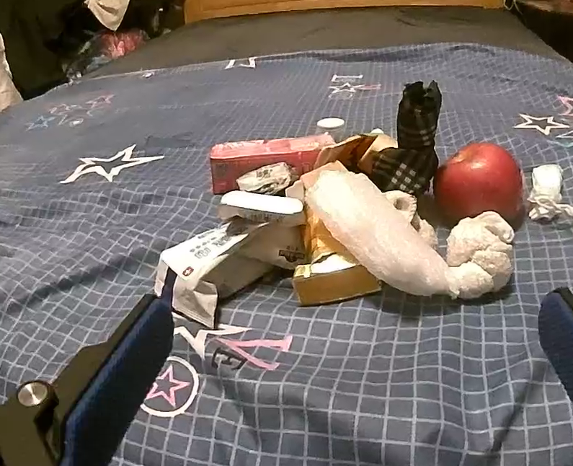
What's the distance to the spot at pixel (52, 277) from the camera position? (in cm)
about 33.1 centimeters
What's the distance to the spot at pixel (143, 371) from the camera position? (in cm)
about 9.2 centimeters
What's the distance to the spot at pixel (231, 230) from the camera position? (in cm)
about 30.7 centimeters
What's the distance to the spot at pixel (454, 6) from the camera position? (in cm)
about 159.5 centimeters
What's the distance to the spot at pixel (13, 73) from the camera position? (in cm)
about 137.5 centimeters
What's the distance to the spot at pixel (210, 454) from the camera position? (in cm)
about 20.1 centimeters
